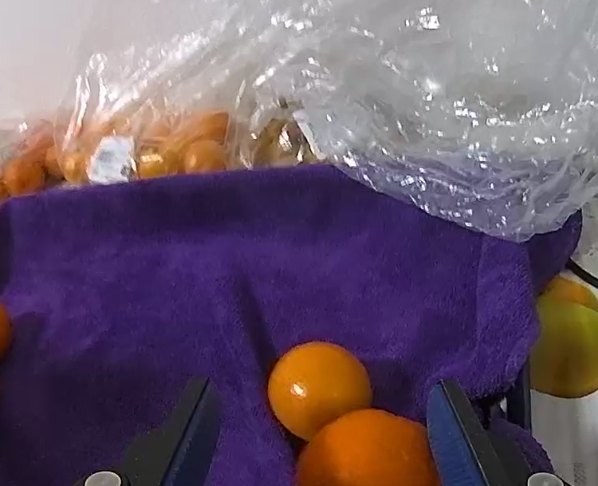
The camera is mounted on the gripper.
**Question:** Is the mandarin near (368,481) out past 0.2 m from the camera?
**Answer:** no

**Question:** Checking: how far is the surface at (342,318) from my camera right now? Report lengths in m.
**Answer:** 0.204

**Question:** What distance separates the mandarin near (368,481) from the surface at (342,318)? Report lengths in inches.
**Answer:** 3.9

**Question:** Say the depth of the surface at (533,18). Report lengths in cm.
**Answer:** 18.3

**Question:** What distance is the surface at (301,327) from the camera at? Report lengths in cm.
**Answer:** 20.4

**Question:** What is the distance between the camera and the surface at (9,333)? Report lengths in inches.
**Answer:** 9.3

